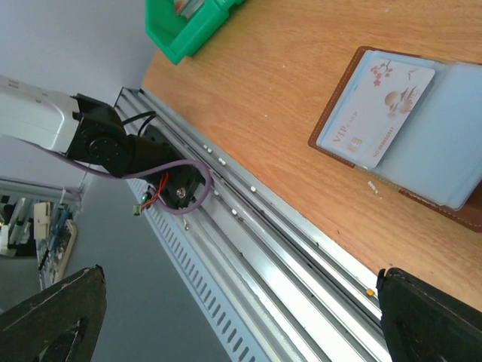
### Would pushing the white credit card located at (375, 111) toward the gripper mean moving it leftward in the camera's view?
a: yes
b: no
a

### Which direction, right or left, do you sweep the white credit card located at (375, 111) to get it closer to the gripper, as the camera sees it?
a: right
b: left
b

